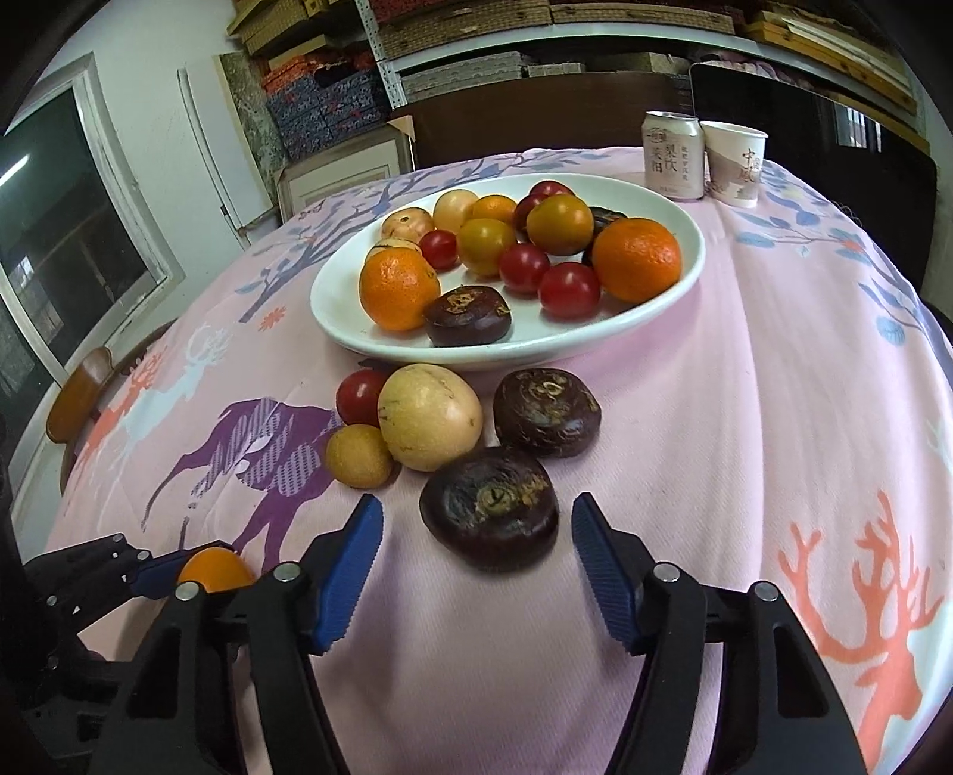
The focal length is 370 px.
> Before I do anything, I need to know how wide the pale yellow fruit located at [428, 412] is. [cm]
Somewhere near 3.7 centimeters.
> I'm trying to tell which is farther from the camera, the red tomato located at [570, 291] or the pale yellow fruit located at [428, 412].
The red tomato.
> depth check: the white oval plate located at [534, 340] vs the drink can located at [673, 138], which is farther
That's the drink can.
